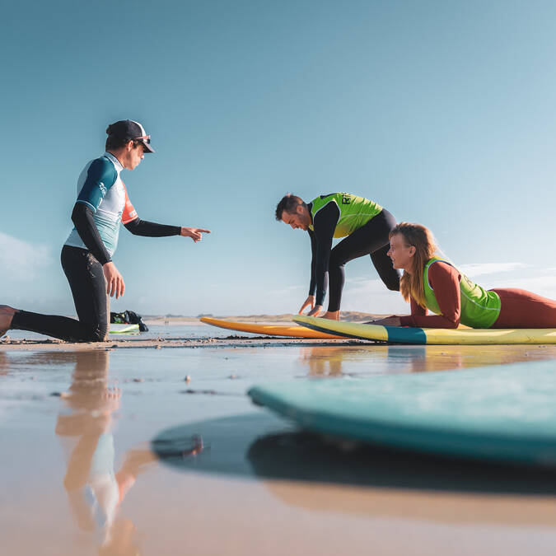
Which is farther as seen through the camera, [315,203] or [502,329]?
[315,203]

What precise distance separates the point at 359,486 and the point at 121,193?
12.2ft

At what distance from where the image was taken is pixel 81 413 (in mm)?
1215

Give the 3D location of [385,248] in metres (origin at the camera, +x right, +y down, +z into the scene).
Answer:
(1.14, -0.32, 5.47)

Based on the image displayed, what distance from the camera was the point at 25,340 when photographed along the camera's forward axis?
5.16 meters

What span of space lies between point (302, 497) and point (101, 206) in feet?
11.8

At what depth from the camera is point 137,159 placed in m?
4.10

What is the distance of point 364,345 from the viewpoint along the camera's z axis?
4.01 metres

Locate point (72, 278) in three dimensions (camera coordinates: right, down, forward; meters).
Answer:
(-1.51, 0.00, 3.77)

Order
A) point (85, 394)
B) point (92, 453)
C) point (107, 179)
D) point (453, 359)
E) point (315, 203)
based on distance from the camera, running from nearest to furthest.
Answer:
1. point (92, 453)
2. point (85, 394)
3. point (453, 359)
4. point (107, 179)
5. point (315, 203)

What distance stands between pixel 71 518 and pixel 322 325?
361cm

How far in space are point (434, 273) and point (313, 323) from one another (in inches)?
40.7

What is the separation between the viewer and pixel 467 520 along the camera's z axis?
0.62 metres

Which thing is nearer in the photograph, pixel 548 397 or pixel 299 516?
pixel 299 516

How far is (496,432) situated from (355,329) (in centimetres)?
334

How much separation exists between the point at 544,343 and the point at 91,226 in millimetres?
3620

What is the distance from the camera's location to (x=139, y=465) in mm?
811

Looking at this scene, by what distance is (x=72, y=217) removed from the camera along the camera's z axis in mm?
3562

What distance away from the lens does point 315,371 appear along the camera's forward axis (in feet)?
6.90

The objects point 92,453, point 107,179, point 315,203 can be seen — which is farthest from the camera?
point 315,203

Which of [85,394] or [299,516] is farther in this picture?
[85,394]

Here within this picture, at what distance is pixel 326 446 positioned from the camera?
0.92 metres

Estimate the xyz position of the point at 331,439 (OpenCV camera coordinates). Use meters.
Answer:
(0.09, 0.28, 0.87)
